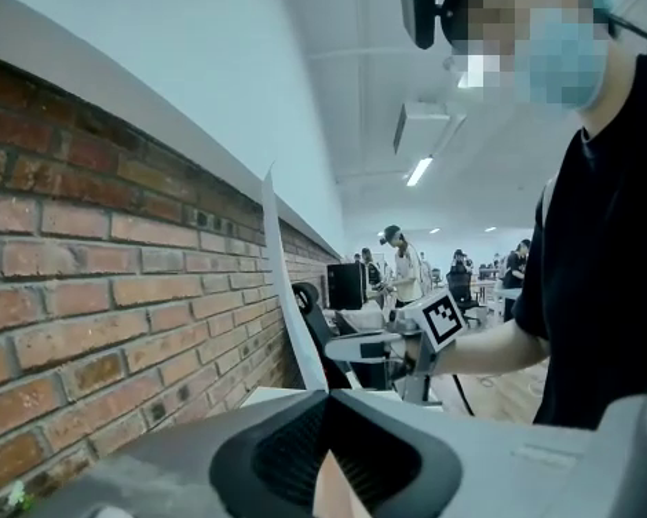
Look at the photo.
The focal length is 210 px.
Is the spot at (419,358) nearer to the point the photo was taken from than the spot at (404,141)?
yes

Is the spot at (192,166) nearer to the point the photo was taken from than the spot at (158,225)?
no

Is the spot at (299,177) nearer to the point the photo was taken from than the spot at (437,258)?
yes

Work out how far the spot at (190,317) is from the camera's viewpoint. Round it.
Roughly 0.43 metres.

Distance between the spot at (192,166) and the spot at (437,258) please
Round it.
It's about 4.86 metres.

